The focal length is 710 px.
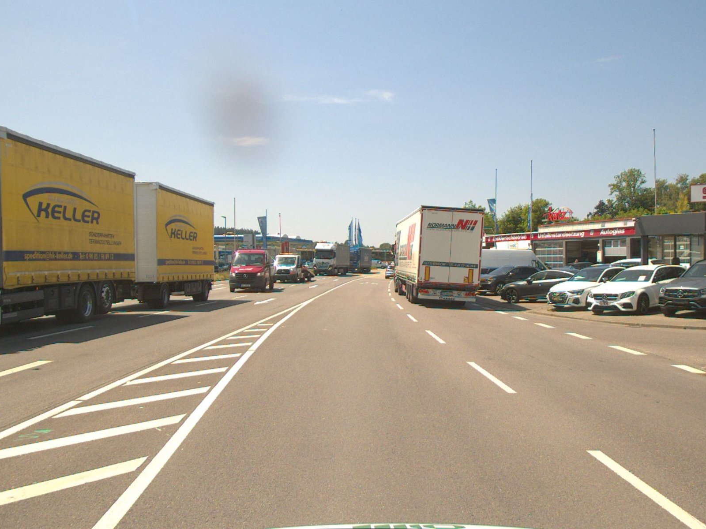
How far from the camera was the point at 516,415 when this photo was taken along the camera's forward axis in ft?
25.0

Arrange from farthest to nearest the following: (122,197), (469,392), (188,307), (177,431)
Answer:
1. (188,307)
2. (122,197)
3. (469,392)
4. (177,431)

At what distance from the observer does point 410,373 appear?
1069 centimetres

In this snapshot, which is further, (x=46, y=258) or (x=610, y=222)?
(x=610, y=222)

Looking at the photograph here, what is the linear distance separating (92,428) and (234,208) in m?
67.8

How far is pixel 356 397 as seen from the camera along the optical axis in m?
8.72

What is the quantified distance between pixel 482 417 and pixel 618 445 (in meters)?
1.55

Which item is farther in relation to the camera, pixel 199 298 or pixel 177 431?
pixel 199 298

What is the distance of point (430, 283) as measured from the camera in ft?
92.4

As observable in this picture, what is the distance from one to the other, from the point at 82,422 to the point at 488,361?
730 cm

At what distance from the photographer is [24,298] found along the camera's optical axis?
50.2 feet

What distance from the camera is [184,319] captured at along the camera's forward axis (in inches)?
809

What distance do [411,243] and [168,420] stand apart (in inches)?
993

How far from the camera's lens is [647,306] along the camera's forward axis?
23.1 metres

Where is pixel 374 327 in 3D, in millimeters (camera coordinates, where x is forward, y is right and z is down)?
(18865, 572, 1590)

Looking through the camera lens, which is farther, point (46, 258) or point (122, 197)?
point (122, 197)

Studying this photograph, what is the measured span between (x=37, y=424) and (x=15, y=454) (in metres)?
1.09

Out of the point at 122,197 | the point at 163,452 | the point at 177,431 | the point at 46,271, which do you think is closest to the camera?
the point at 163,452

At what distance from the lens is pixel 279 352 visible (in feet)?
42.4

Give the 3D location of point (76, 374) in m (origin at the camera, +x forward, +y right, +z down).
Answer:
(10.14, -3.89, 1.48)

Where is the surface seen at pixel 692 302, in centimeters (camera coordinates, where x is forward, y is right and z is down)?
(2156, 1041, 110)

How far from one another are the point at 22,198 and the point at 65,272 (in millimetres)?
2376

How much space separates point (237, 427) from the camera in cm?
694
